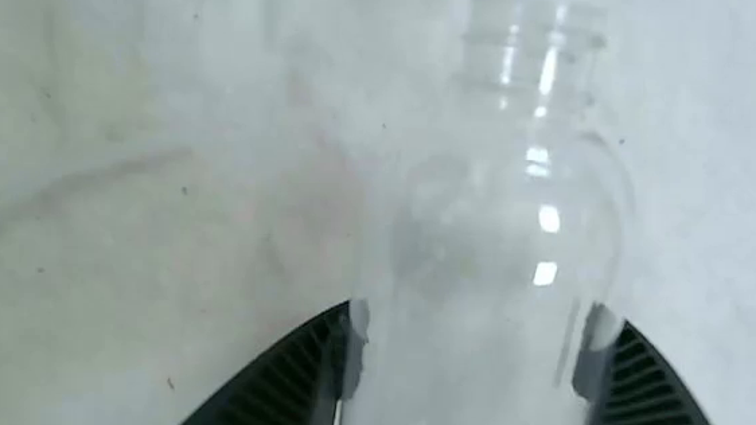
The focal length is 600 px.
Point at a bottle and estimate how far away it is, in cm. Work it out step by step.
Position in the image: (484, 324)
Endpoints: (358, 279), (610, 309)
Span in the image = √((610 - 358)² + (309 - 279)²) = 254 px
True span ≈ 5.8 cm
Distance = focal length · true span / span in the image = 600 · 5.8 / 254 = 13.7 cm
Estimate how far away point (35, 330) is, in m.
0.14
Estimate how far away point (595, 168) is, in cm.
13.4
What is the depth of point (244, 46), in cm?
12.9
